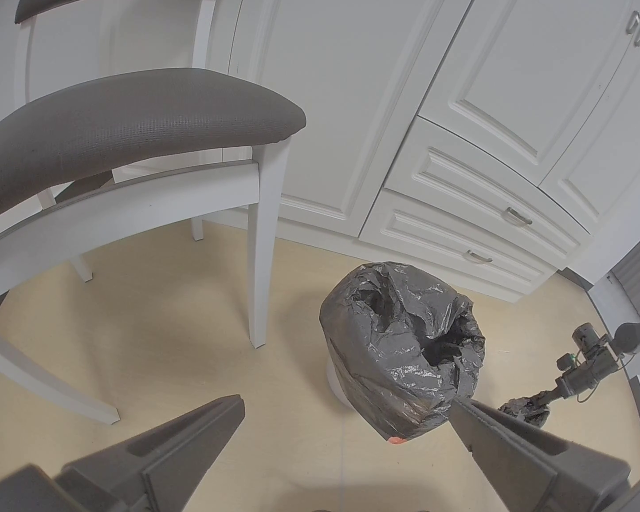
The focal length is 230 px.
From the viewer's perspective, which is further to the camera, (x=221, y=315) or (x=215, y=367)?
(x=221, y=315)

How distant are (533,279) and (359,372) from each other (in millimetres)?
881

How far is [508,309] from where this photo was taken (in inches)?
29.95

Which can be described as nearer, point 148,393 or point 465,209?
point 148,393

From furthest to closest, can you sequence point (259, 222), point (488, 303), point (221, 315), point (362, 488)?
point (488, 303) → point (221, 315) → point (362, 488) → point (259, 222)

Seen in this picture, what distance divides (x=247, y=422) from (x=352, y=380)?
242 millimetres

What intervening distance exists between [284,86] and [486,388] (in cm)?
90.6

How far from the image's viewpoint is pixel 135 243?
1.878 ft

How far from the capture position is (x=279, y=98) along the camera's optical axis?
0.199m

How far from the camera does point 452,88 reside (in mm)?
371

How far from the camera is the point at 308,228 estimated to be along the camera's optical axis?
0.672 m

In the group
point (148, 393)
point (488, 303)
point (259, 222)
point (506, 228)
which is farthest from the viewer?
point (488, 303)

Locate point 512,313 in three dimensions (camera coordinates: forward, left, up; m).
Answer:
(0.749, -0.806, -0.219)

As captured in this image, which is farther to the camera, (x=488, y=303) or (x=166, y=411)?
(x=488, y=303)

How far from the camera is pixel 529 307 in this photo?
2.693 ft

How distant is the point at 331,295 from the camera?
1.075 feet

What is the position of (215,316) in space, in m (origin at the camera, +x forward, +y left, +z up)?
(0.490, 0.239, -0.130)

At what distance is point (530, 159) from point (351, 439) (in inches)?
30.30

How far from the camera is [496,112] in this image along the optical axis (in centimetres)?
37.8

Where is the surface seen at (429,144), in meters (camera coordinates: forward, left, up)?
(0.454, -0.233, 0.253)

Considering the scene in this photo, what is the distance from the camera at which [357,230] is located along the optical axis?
65.0 cm

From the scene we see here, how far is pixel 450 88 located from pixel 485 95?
3.22 inches

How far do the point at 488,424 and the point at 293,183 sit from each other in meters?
0.589
